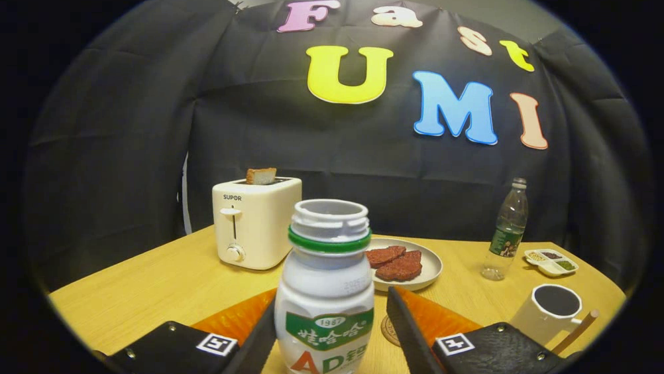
Question: distance camera point (448, 164)
Report lengths in mm. Digits only.
Answer: 635

Question: 1000 millimetres: is point (454, 85) farther than that from the camera? Return a boolean.
Answer: False

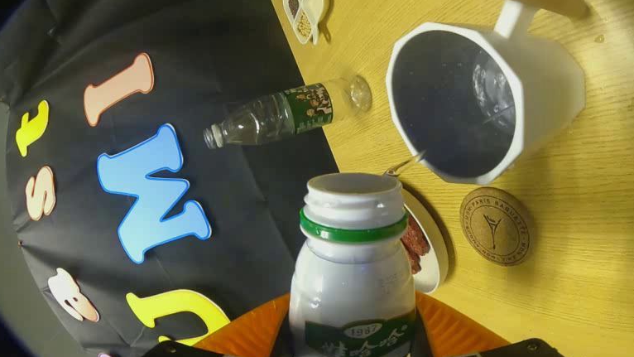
Question: distance camera point (195, 71)
Report lengths in mm. Digits only.
Answer: 682

Question: 60 millimetres: is point (367, 316) farther than that from the camera? Return a boolean.
Answer: True

